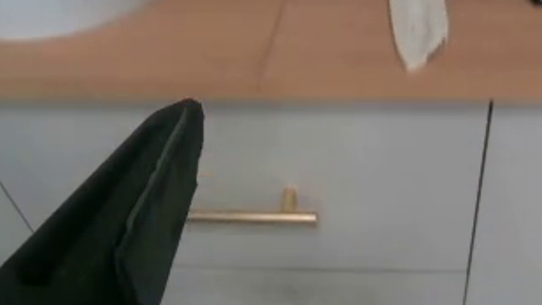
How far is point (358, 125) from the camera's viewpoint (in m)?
0.394

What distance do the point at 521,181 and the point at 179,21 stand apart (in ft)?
0.923

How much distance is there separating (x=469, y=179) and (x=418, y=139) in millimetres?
60

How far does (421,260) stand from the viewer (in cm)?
50.5

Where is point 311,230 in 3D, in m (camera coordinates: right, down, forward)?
(0.036, 0.067, 0.496)

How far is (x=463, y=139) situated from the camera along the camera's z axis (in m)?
0.389

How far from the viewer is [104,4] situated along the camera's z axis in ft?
1.435

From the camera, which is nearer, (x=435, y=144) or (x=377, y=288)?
(x=435, y=144)

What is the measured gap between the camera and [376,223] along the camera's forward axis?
0.477 m

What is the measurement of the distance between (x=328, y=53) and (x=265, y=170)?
0.369 ft

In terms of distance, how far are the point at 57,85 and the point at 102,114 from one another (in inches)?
1.36

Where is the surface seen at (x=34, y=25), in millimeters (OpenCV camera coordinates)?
(-159, -88, 425)

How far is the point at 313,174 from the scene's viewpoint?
0.442 m

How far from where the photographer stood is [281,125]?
404mm

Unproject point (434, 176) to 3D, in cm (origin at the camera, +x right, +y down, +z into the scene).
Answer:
(12.4, 1.8, 42.3)

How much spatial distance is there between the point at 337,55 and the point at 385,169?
101mm

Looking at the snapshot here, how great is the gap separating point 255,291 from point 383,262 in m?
0.136

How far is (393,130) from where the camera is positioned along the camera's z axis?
1.290 feet

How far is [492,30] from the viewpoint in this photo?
1.228 ft
